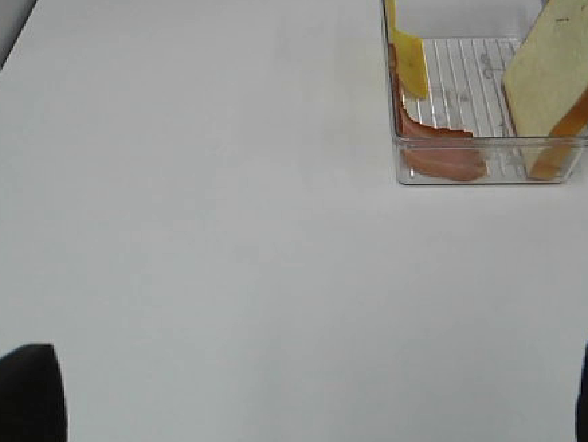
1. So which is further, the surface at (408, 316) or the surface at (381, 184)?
Looking at the surface at (408, 316) and the surface at (381, 184), the one further back is the surface at (381, 184).
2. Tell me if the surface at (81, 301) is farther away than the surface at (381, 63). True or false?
false
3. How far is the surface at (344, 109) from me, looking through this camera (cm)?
The picture puts the surface at (344, 109) at a depth of 52.5 cm.
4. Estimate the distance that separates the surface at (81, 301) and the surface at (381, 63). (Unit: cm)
Straight-line distance, the surface at (81, 301) to the surface at (381, 63): 31.0 cm.
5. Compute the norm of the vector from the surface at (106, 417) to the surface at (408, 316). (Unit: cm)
The surface at (106, 417) and the surface at (408, 316) sit about 18.2 cm from each other.
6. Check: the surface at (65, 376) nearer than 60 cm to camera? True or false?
true
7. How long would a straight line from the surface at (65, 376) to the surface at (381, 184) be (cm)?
The distance of the surface at (65, 376) from the surface at (381, 184) is about 24.1 cm.
